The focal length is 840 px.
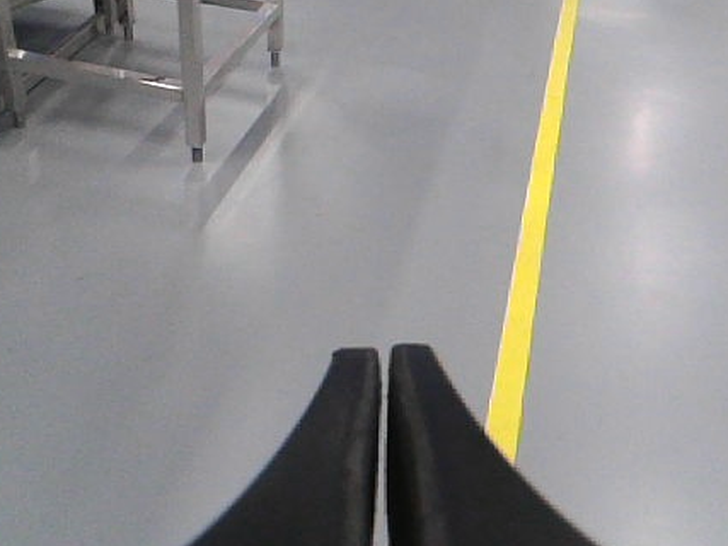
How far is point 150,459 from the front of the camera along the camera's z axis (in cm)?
132.4

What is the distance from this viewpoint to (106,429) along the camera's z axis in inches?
53.68

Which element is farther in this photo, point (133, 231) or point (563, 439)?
point (133, 231)

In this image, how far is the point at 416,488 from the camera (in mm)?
85

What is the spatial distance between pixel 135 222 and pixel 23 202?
0.828 ft

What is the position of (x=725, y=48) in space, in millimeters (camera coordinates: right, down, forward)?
(1203, -746, 2745)

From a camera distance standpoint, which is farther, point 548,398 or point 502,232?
point 502,232

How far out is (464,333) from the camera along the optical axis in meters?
1.59

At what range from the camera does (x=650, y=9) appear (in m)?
2.98

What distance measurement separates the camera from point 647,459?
54.67 inches

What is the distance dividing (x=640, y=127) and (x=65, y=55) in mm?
1598

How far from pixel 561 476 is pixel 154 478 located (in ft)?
2.04

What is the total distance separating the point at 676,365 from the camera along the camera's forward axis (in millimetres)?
1560

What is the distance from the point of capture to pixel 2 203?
180.5 centimetres

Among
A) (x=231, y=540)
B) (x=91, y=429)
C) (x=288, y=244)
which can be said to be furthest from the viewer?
(x=288, y=244)

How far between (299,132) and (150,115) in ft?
1.25

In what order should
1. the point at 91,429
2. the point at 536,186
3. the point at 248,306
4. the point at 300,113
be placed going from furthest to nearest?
the point at 300,113 → the point at 536,186 → the point at 248,306 → the point at 91,429

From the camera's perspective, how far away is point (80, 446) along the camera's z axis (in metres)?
1.33

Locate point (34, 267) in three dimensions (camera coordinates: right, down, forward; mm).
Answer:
(-631, -13, 1651)

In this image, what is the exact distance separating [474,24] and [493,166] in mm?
907

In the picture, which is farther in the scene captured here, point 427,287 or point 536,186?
point 536,186

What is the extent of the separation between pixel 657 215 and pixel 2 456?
4.689 feet

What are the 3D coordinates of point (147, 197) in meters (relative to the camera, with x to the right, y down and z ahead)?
(-0.474, -0.167, 1.855)
